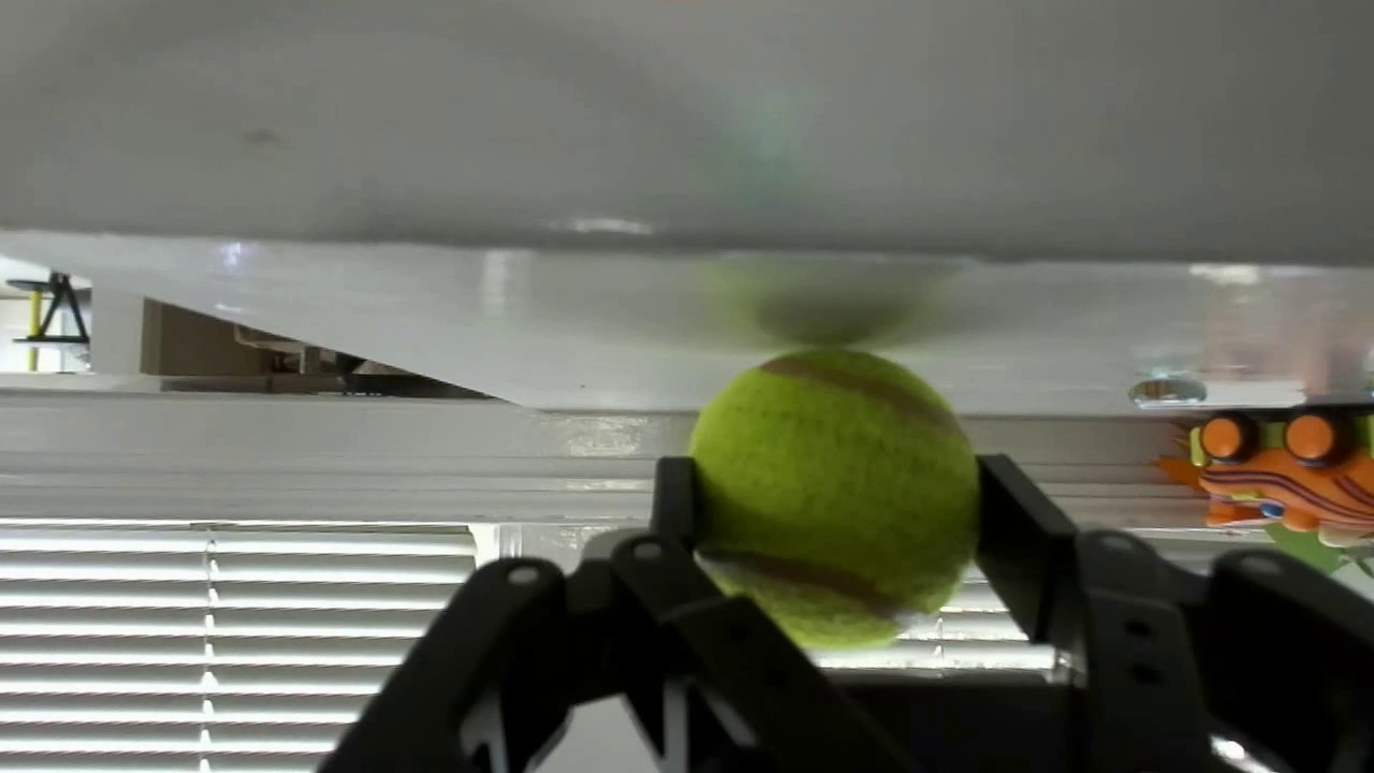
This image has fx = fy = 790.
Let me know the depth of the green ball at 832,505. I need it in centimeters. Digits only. 13.6
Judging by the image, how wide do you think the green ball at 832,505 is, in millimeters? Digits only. 51
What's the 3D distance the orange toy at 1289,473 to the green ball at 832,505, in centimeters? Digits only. 38.0
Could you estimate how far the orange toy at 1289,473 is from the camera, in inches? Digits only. 15.6
